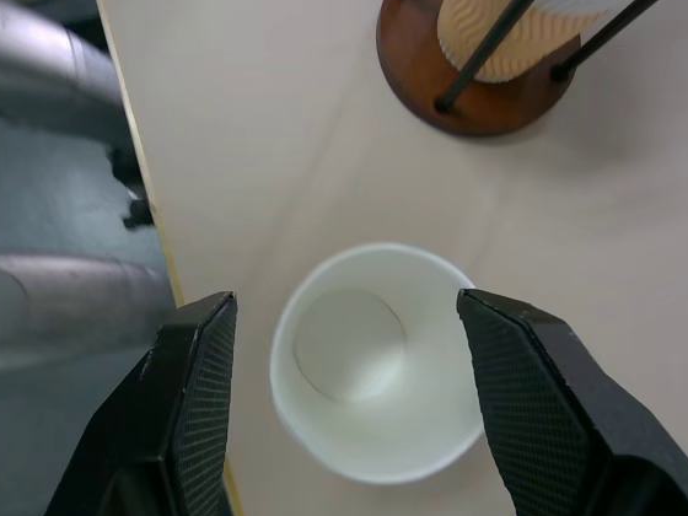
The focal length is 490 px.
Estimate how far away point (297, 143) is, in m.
0.257
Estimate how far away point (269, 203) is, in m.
0.252
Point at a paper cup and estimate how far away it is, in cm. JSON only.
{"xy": [374, 391], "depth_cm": 24.1}
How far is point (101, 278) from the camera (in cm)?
42.7
